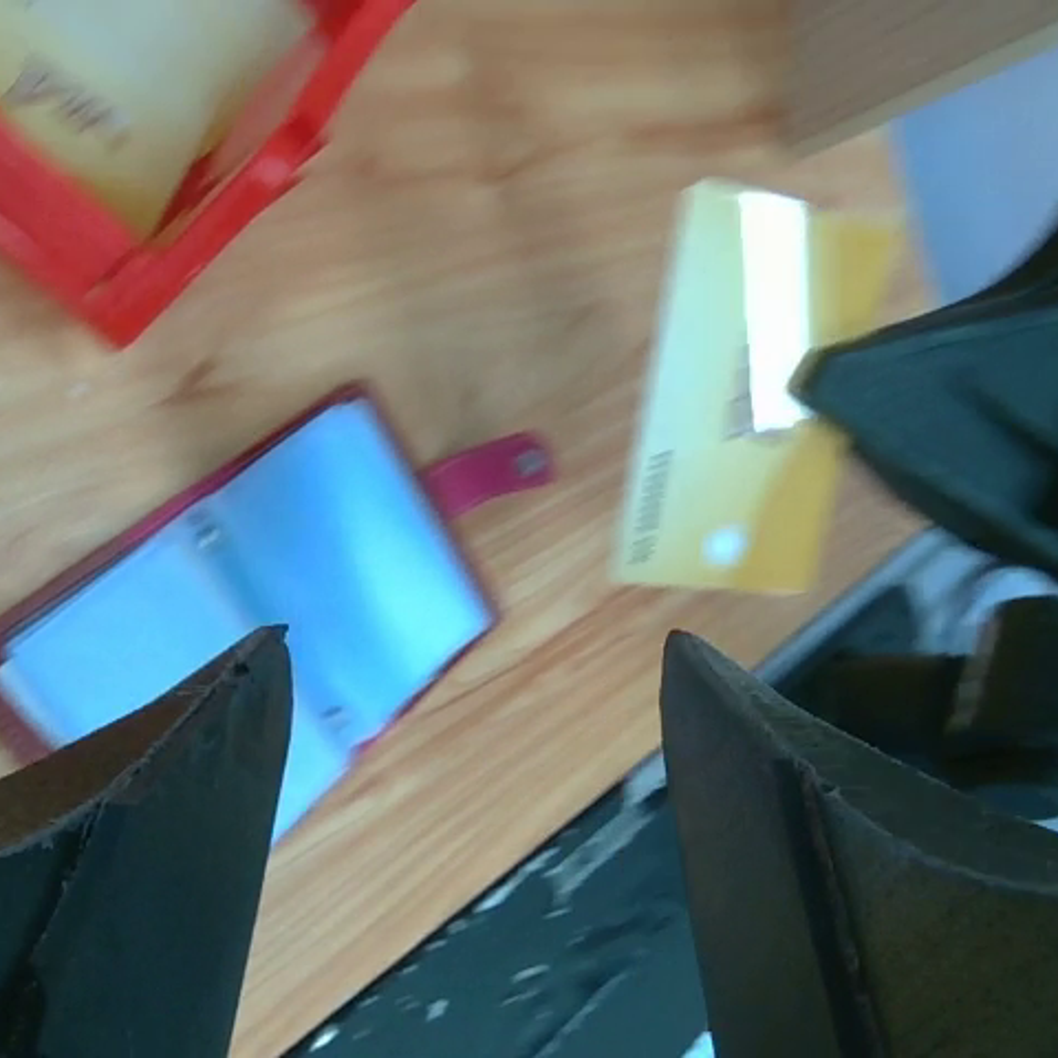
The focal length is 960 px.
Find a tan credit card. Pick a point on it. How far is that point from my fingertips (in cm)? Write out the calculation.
Where the fingertips would meet: at (473, 650), depth ~ 14.9 cm
Tan credit card: at (779, 274), depth ~ 19.7 cm
Forward = object depth - fingertip depth = 19.7 - 14.9 = 4.8 cm
Right of the fingertips ~ 6.3 cm
Down from the fingertips ~ -7.2 cm
Straight-line distance = sqrt(forward**2 + right**2 + down**2) = sqrt(4.8**2 + 6.3**2 + (-7.2)**2) = 10.7 cm
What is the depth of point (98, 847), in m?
0.074
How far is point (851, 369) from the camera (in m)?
0.207
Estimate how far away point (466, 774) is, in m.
0.348
